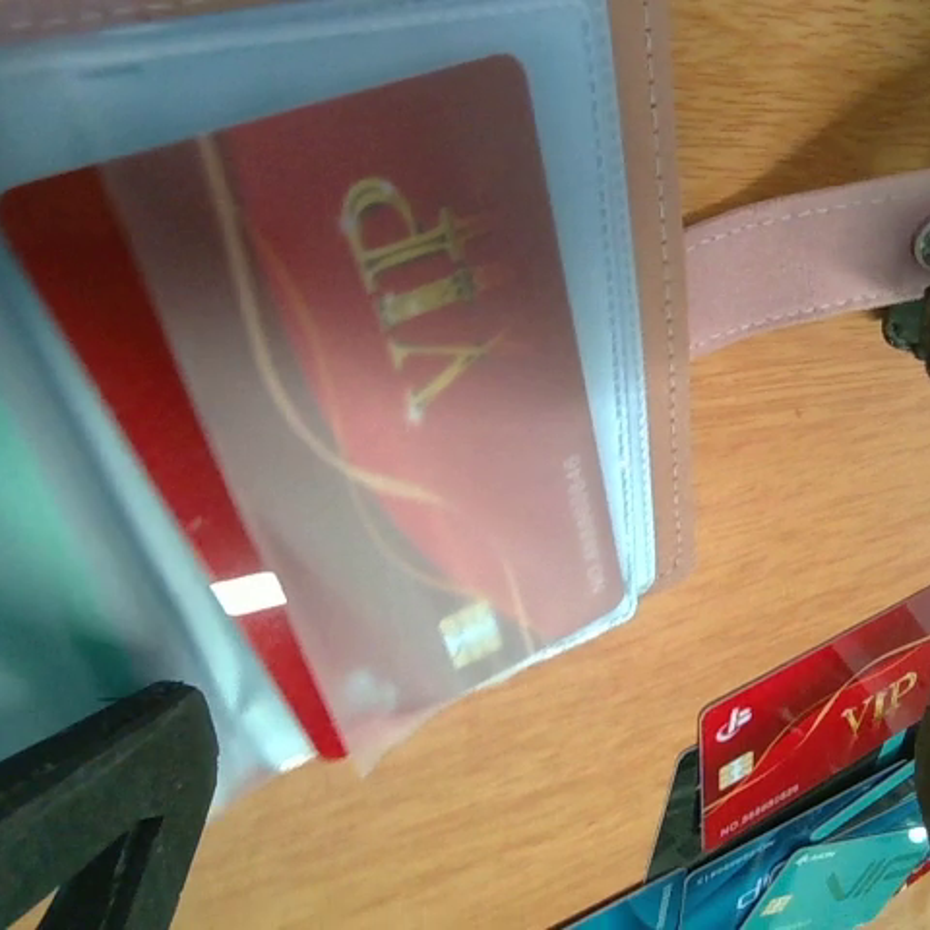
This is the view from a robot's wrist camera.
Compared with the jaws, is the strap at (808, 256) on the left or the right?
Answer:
right
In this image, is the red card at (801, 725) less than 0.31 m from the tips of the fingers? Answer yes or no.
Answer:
yes
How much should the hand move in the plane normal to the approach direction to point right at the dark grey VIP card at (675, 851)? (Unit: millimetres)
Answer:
29 mm to the right, then 108 mm down
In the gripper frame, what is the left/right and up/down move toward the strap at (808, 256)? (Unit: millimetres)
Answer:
40 mm to the right, then 48 mm up
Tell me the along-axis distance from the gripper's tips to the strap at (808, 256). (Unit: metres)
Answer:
0.057 m
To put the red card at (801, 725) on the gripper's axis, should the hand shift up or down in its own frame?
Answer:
down
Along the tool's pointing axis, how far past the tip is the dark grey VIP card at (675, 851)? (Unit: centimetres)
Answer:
6.4 cm
